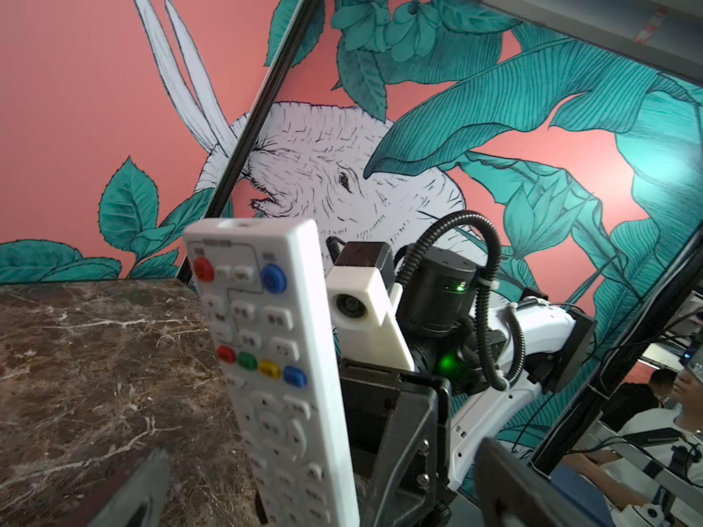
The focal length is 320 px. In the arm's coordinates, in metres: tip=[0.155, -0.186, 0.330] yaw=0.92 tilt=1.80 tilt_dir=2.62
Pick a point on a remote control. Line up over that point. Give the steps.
Remote control: at (257, 258)
Where the gripper would land: below the picture
Offset right in the picture ≈ -0.041 m
Offset up in the picture ≈ 0.010 m
Picture right, in the arm's axes = (cos(yaw), sin(yaw)) = (cos(0.92), sin(0.92)) = (0.606, 0.796)
Picture up, in the arm's axes = (-sin(yaw), cos(yaw)) = (-0.796, 0.606)
Move = offset right * picture right + offset up * picture up = -0.041 * (0.606, 0.796) + 0.010 * (-0.796, 0.606) = (-0.033, -0.027) m
New position = tip + move = (0.155, -0.186) + (-0.033, -0.027) = (0.122, -0.213) m
Length of the move = sqrt((-0.033)^2 + (-0.027)^2) = 0.043 m
Lined up to begin with (within 0.02 m)? 0.043 >= 0.02, so no
